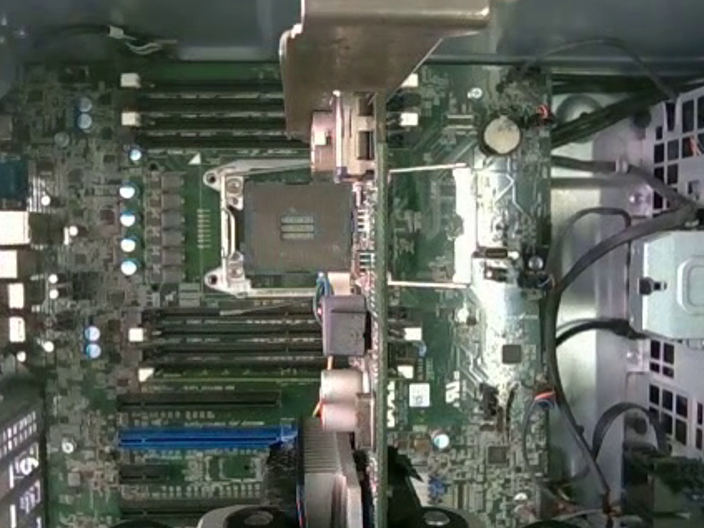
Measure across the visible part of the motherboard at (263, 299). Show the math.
Actual size ≈ 28.5 cm
Endpoints: (27, 306), (539, 291)
Size in the image = √((539 - 27)² + (306 - 291)²) = 512 px
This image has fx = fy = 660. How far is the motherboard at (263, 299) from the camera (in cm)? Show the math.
Distance = focal length × actual size / size in the image = 660 × 28.5 / 512 = 36.7 cm
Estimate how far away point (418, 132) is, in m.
0.36
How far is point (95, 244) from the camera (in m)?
0.36
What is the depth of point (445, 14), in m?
0.08
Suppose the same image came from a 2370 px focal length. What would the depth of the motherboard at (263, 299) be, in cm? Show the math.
Distance = focal length × actual size / size in the image = 2370 × 28.5 / 512 = 131.9 cm
